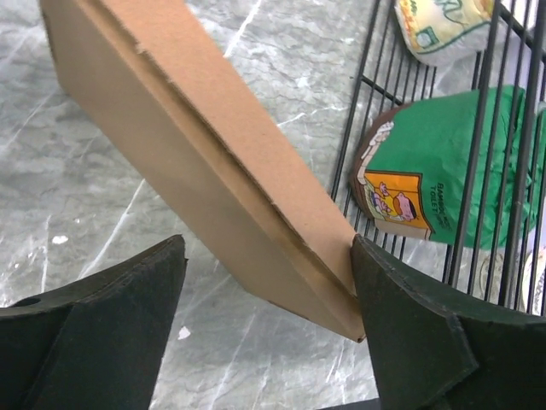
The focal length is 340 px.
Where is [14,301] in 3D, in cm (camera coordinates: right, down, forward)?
(-15.9, 5.9, 20.0)

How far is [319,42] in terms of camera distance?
12.51 inches

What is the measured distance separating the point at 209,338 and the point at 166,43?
21.3 cm

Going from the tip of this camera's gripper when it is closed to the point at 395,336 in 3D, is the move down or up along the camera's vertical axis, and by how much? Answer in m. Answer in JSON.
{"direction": "down", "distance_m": 0.019}

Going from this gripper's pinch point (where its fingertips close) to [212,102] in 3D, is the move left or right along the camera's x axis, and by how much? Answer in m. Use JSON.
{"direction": "left", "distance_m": 0.018}

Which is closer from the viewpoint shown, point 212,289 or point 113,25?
point 113,25

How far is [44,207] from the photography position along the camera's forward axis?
20.9cm

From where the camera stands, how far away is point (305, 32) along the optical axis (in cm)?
31.0

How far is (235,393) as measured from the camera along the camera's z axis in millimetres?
264

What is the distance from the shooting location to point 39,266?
0.206 metres

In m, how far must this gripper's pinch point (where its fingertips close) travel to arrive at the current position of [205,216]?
0.058

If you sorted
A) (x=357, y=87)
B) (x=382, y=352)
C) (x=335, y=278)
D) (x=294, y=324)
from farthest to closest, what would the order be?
1. (x=357, y=87)
2. (x=294, y=324)
3. (x=335, y=278)
4. (x=382, y=352)

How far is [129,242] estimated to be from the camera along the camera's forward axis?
0.232 metres

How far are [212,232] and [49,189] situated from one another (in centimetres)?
10.8

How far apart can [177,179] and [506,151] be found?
0.203 metres

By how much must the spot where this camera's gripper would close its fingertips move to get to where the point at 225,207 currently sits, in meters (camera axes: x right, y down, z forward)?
(-0.019, -0.016, 0.002)

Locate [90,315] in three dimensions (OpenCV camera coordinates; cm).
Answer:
(-4.3, 2.6, 7.6)

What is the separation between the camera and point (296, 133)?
0.988 feet

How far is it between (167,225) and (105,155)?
0.208ft

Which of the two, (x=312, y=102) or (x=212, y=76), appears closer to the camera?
(x=212, y=76)

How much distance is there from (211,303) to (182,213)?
0.250ft

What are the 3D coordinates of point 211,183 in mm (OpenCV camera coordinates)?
(-29, -8, 142)

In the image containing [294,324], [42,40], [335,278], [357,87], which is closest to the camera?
[335,278]

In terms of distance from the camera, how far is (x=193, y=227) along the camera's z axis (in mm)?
239

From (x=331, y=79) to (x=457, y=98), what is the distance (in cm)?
11.7

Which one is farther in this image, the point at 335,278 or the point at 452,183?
the point at 452,183

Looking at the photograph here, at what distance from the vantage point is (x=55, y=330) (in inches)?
2.53
